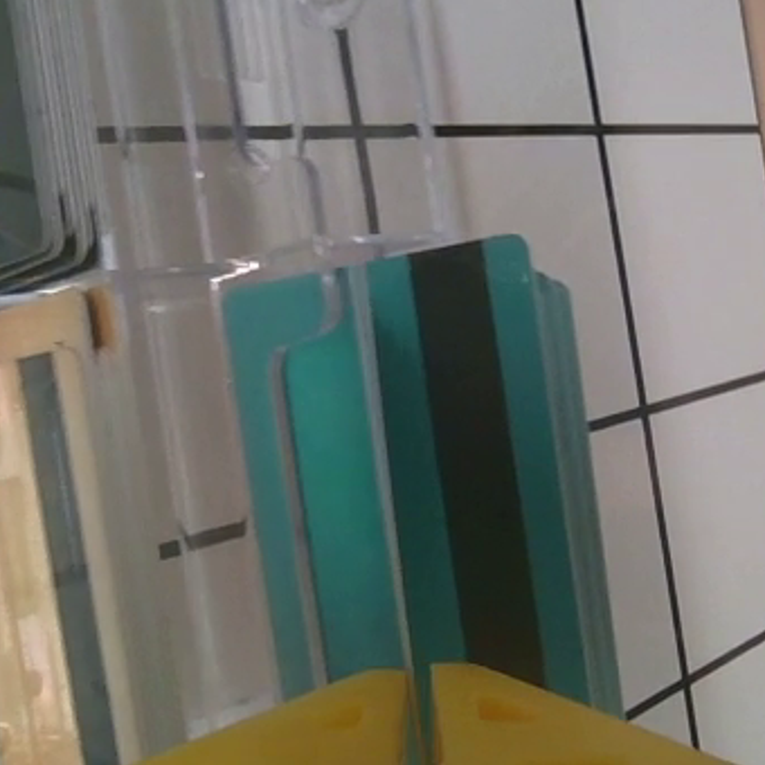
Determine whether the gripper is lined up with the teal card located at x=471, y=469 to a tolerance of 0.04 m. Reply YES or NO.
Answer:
YES.
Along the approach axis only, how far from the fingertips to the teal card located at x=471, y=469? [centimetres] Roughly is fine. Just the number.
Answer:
3
